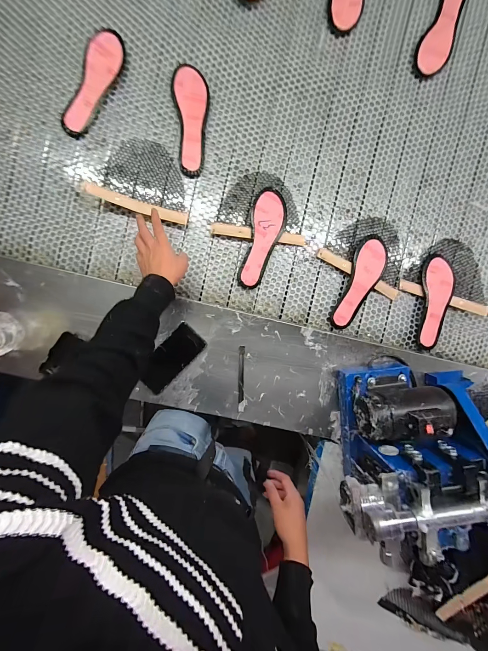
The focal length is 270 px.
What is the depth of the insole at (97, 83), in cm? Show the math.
Edges: (114, 30), (76, 137)
True span ≈ 24.7 cm
Span in the image = sqrt((114 - 76)^2 + (137 - 30)^2) = 114 px
Distance = focal length * true span / span in the image = 270 * 24.7 / 114 = 58.5 cm
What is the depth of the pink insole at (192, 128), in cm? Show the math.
Edges: (190, 64), (190, 177)
True span ≈ 25.3 cm
Span in the image = 177 - 64 = 113 px
Distance = focal length * true span / span in the image = 270 * 25.3 / 113 = 60.5 cm
